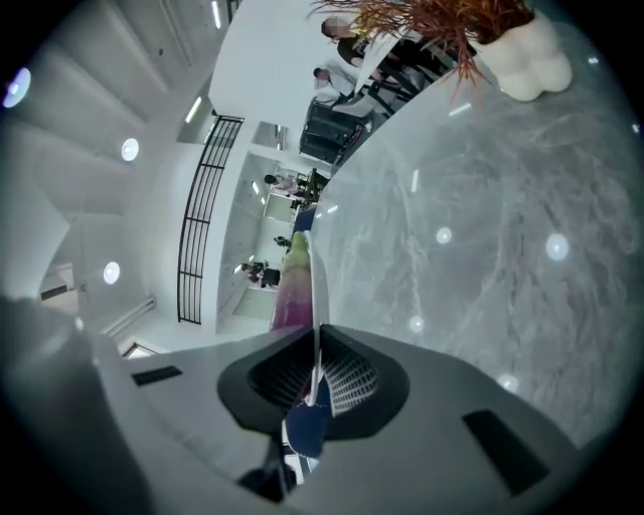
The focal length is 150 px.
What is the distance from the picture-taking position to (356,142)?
2392 millimetres

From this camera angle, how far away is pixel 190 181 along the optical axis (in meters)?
3.15

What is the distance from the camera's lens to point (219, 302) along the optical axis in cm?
406.7

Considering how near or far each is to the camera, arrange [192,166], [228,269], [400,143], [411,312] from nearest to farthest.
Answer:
[411,312] → [400,143] → [192,166] → [228,269]

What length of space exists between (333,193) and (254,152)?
13.136 feet

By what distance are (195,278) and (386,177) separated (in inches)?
200.85

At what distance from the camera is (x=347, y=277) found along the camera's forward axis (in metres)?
0.38

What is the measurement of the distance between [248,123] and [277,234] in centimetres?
424.9

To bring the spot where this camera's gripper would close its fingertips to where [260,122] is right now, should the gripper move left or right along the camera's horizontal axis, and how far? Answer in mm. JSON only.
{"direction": "left", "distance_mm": 1654}

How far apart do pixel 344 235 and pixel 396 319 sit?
0.968 ft

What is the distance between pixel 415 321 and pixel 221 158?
4.98 metres

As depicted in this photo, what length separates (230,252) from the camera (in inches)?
170.65

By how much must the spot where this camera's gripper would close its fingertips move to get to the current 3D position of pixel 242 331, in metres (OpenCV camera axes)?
(-2.453, 2.312, 3.955)

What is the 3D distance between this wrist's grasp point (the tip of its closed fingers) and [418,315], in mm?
148

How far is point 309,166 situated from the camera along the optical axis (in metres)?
3.69

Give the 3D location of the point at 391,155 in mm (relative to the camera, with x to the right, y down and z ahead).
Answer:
(156, -222, 287)

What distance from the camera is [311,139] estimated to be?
9.169 feet

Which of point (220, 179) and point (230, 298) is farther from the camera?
point (230, 298)

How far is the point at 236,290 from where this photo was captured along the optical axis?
4.89m

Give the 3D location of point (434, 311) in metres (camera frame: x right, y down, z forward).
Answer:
(0.133, 0.068, 0.150)

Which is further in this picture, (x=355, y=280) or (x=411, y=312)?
(x=355, y=280)

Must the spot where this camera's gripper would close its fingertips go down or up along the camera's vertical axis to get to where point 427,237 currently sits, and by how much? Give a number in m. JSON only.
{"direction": "up", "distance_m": 0.076}

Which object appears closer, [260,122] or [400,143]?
[400,143]

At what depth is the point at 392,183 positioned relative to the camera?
0.27 m

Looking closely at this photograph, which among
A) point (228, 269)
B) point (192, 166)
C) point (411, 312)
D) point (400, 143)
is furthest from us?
point (228, 269)

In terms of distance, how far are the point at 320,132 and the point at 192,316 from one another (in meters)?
6.04

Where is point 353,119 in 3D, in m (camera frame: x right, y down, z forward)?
(0.565, -2.429, 2.160)
